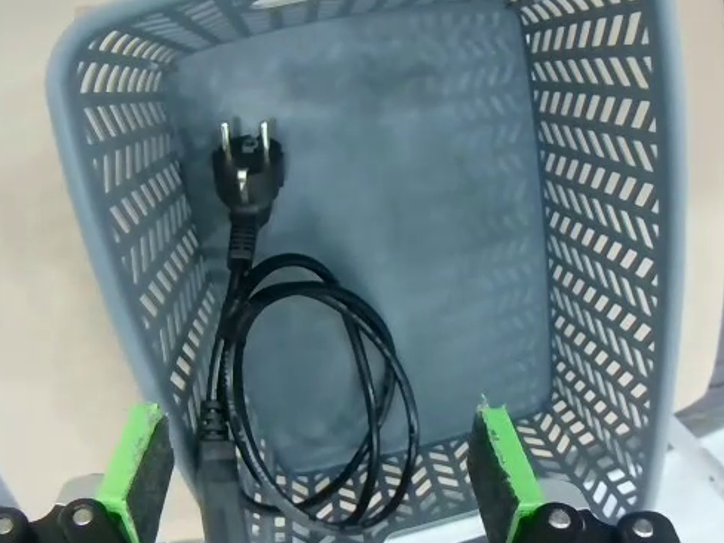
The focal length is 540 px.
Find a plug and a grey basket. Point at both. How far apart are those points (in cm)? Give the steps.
Plug: pixel (247, 162), depth ≈ 24.4 cm
Grey basket: pixel (471, 91), depth ≈ 29.0 cm
Difference in the image plane ≈ 12.1 cm
Depth difference = 29.0 - 24.4 = 4.6 cm
Total distance = sqrt(difference in the image plane^2 + depth difference^2) = sqrt(12.1^2 + 4.6^2) = 12.9 cm
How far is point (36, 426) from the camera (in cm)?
30.0
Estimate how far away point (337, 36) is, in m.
0.265
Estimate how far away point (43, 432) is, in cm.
30.3
